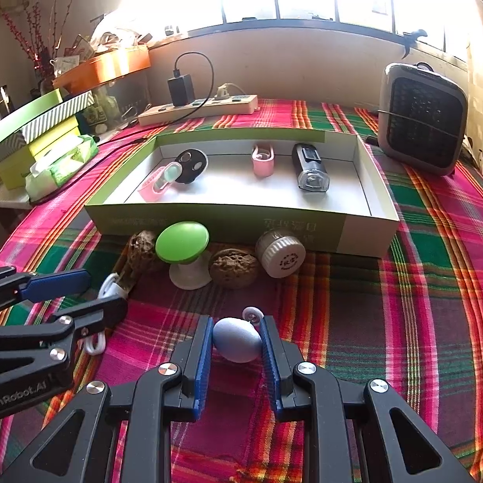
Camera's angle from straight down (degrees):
45°
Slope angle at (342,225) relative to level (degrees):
89°
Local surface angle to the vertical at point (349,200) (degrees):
89°
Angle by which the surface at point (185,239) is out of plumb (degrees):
88°
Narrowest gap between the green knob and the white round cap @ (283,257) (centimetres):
3.1 cm
